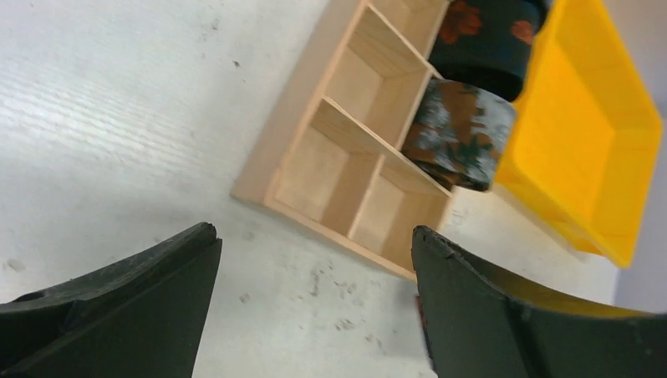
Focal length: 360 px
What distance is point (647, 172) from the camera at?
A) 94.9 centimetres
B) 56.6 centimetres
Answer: B
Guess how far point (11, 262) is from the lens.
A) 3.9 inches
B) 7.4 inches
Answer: B
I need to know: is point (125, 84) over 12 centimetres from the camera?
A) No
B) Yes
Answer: B
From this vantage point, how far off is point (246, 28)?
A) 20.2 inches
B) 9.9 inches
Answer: B
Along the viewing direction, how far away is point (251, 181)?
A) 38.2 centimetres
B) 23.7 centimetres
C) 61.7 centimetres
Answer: B
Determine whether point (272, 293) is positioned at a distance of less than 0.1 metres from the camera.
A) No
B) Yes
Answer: A
